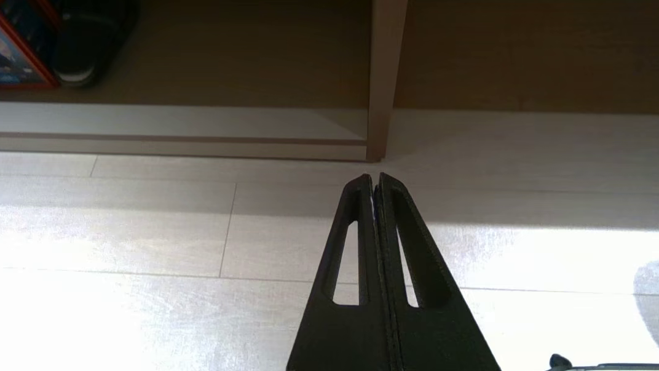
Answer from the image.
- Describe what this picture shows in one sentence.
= A black two-fingered gripper points across a pale plank or tile floor toward the base of a wooden shelf or cabinet, with a dark object and a red-edged item in the upper left corner.
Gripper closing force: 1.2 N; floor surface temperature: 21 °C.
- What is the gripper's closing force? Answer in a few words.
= 1.2 N
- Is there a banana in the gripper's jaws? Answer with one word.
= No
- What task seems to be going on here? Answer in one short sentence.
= The gripper seems to be moving near the floor by some furniture with nothing held, but the exact task is unclear.
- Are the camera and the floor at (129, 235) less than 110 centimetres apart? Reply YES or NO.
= YES
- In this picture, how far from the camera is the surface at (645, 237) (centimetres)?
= 71.5
